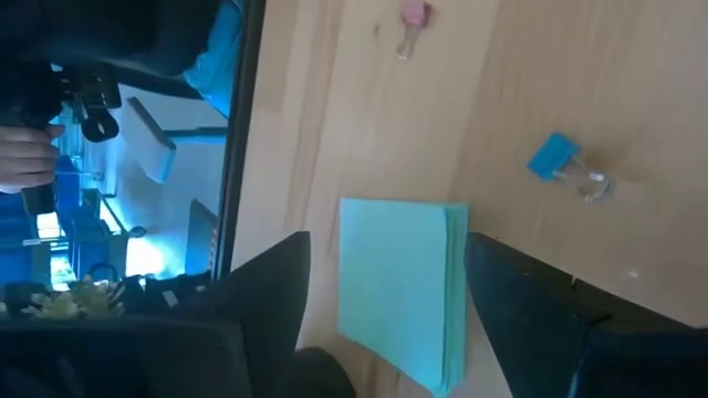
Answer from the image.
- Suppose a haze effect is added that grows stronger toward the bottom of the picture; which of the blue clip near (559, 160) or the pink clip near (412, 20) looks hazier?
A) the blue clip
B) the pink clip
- A
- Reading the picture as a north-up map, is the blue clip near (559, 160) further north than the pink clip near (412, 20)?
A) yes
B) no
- B
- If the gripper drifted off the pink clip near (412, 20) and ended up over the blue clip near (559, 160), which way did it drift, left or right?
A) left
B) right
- B
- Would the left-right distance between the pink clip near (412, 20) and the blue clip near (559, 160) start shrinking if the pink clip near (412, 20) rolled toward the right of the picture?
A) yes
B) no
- A
